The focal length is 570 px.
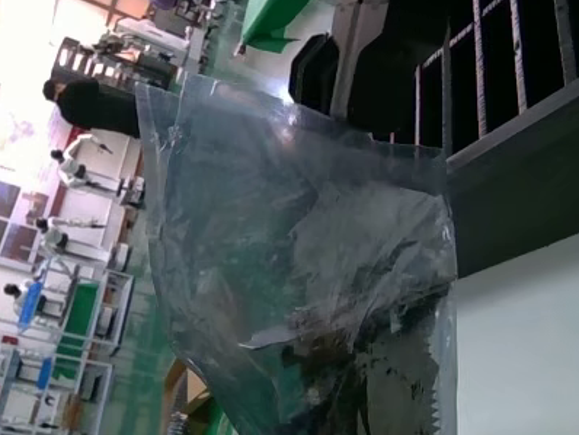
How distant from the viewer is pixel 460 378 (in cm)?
56.0

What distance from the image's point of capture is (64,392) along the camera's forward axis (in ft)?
21.011

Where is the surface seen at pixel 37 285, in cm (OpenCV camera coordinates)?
(-288.1, 78.0, 632.4)

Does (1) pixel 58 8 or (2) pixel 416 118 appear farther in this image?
(1) pixel 58 8

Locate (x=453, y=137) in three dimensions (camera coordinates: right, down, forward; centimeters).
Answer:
(13.7, -6.7, 49.1)

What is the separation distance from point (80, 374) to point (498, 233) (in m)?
6.613

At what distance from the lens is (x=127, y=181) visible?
25.891 ft

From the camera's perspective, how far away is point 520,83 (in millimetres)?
428

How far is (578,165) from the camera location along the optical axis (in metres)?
0.413

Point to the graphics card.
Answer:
(365, 303)

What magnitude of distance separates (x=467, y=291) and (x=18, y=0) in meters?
9.568

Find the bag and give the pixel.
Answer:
(281, 207)

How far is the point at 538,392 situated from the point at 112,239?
310.47 inches

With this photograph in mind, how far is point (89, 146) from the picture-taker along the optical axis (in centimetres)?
828.3

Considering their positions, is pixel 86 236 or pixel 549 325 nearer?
pixel 549 325

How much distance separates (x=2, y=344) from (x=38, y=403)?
80.5 centimetres

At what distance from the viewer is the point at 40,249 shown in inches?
295.49

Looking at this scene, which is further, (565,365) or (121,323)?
(121,323)

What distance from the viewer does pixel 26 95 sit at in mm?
8460
